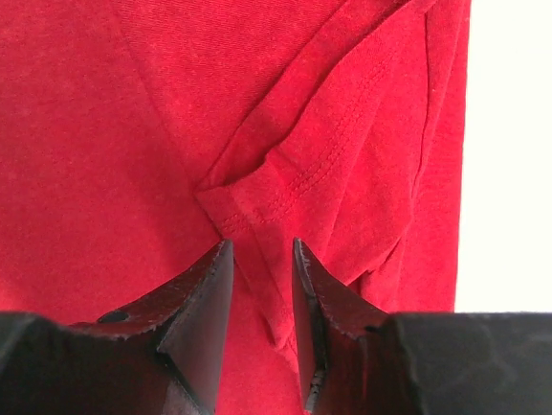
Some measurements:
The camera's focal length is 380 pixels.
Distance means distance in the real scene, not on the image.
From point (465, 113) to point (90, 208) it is 20.8 cm.
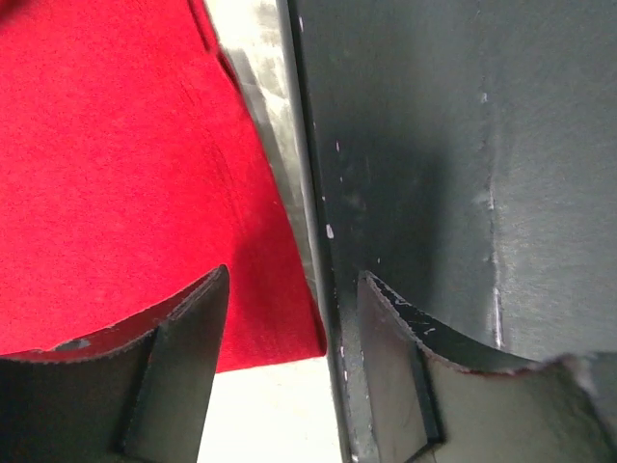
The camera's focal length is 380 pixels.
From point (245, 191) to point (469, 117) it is 8.9 cm.
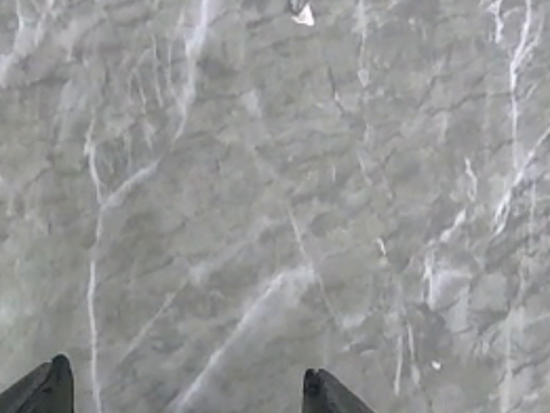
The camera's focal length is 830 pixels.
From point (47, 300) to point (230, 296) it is 7.2 cm.
